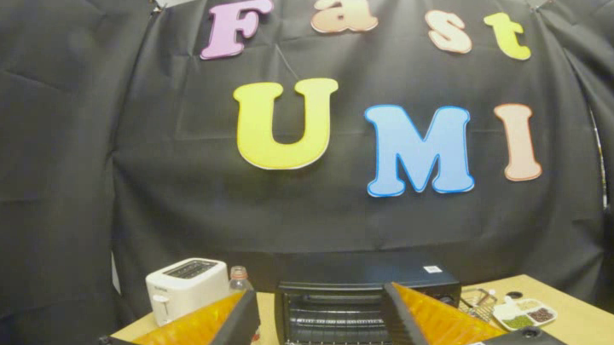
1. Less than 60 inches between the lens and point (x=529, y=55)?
yes
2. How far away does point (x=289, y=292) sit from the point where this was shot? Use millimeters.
I'd estimate 469 millimeters.
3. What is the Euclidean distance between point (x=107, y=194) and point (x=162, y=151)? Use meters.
Roughly 0.288 meters.
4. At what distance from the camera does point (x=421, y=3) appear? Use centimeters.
That's 92.2 centimeters.
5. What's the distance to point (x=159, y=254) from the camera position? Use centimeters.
85.4 centimeters from the camera.
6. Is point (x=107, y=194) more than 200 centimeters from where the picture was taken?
no
